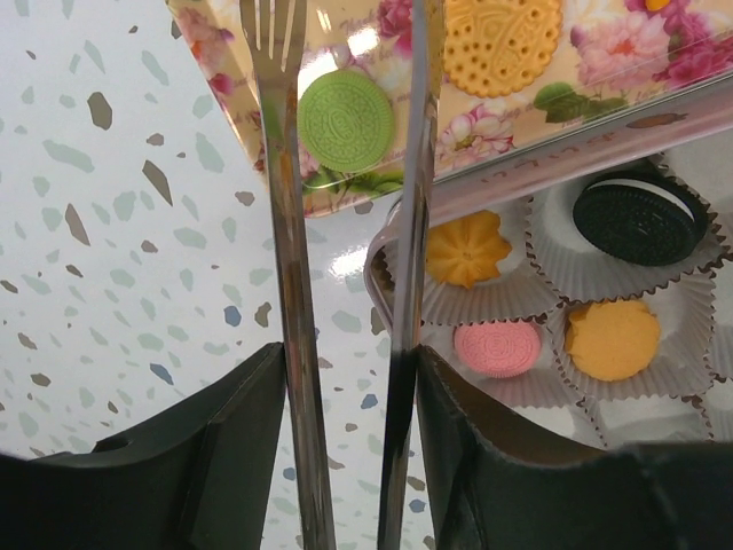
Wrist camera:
Suppose the picture is mirrored left-to-right. Is the flower-shaped orange cookie at (469,248) then to the left or right of the green cookie at (346,120)?
left
If we want the flower-shaped orange cookie at (469,248) and the green cookie at (346,120) less likely to touch, which way should the green cookie at (346,120) be nudged sideways in the picture, left or right?
left
For someone facing the lens head-on, which arm, right or left, could reach the floral tray at (493,127) without crossing their body?
left
